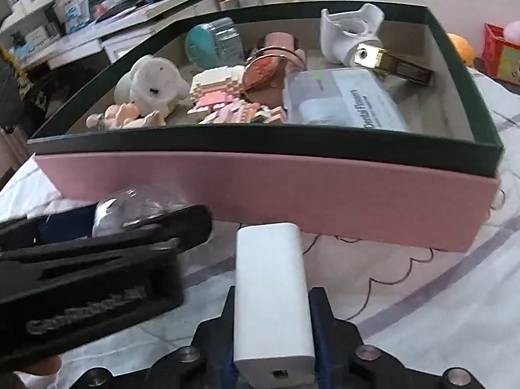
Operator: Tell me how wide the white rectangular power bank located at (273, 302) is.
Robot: 2.3 centimetres wide.
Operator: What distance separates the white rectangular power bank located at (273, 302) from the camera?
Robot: The white rectangular power bank located at (273, 302) sits about 9.4 centimetres away.
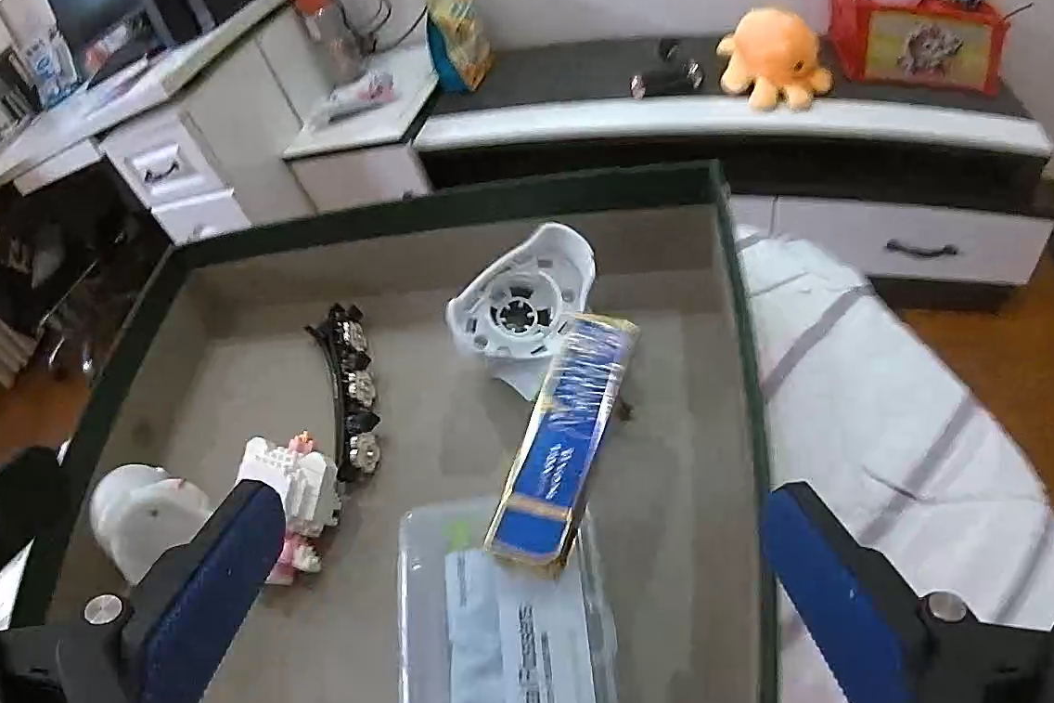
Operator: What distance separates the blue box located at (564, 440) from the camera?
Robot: The blue box located at (564, 440) sits about 16.0 centimetres away.
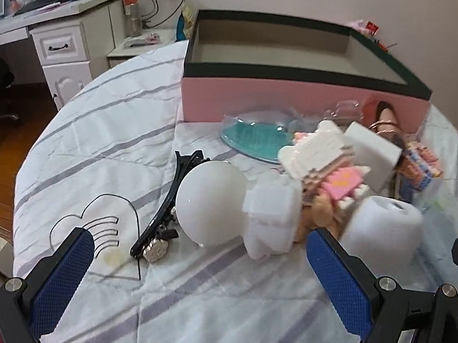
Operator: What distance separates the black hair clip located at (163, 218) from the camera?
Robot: The black hair clip located at (163, 218) sits about 15.1 centimetres away.
